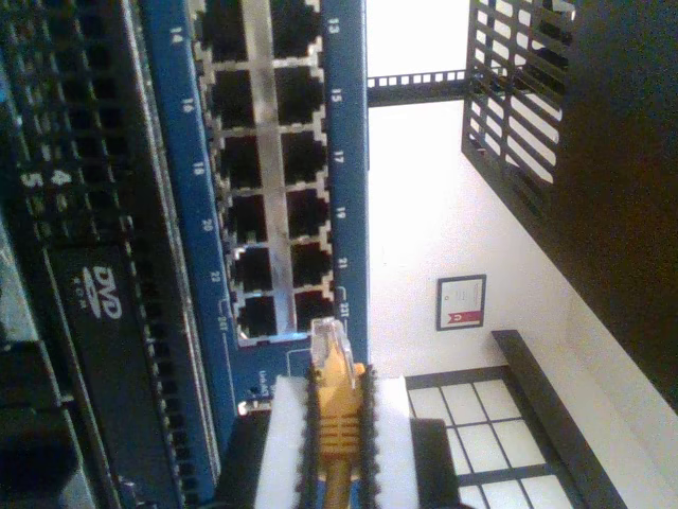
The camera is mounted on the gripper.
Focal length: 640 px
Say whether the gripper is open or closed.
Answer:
Closed on a yellow cable's plug
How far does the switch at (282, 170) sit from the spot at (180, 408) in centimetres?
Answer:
6.6 cm.
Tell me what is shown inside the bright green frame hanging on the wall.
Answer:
The frame on the wall is dark, not bright green, and it holds a mostly white sheet with a red area.
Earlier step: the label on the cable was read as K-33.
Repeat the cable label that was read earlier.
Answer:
The cable label was read as K-33.
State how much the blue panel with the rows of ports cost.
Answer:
I can't tell its price from the photo.
